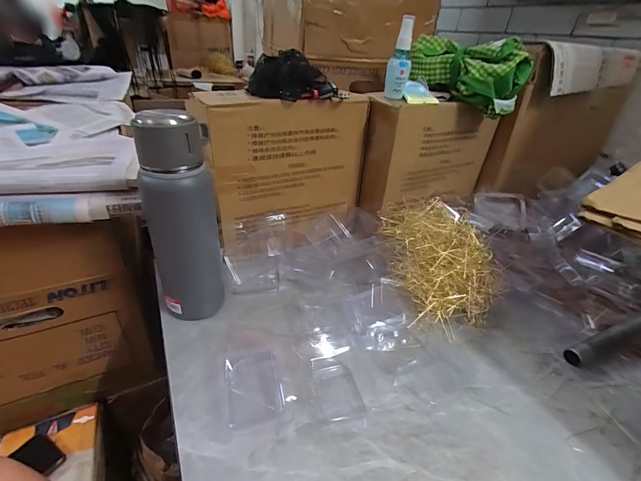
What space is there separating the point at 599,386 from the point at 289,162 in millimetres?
542

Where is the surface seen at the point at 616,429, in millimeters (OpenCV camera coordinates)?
(344, 219, 375)

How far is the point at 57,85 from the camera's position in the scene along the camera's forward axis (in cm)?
119.0

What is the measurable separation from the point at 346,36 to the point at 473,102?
12.65 inches

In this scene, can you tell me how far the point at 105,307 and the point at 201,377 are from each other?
1.068ft

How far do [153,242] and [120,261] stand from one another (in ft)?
0.637

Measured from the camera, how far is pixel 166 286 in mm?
445

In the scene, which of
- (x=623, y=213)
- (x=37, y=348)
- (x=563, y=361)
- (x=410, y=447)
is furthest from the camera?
(x=37, y=348)

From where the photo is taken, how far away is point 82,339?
606 millimetres

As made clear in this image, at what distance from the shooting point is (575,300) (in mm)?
525

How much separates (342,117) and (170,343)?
439mm

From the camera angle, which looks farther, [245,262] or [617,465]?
[245,262]

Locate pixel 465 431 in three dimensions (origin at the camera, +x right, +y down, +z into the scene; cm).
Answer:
(16.2, 21.3, 36.1)

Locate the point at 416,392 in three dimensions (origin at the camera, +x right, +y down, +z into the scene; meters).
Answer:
(0.118, 0.185, 0.394)

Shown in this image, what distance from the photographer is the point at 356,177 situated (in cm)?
63.7

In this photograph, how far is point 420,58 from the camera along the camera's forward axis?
62.3 centimetres

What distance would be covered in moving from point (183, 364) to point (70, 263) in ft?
0.928

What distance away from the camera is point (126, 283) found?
0.591m

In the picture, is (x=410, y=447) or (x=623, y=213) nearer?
(x=410, y=447)

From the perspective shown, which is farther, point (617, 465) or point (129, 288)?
point (129, 288)

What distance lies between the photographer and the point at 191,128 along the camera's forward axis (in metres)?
0.342

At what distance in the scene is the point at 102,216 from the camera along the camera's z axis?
1.451 ft

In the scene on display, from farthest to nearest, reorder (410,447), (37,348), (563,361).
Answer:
(37,348) > (563,361) > (410,447)
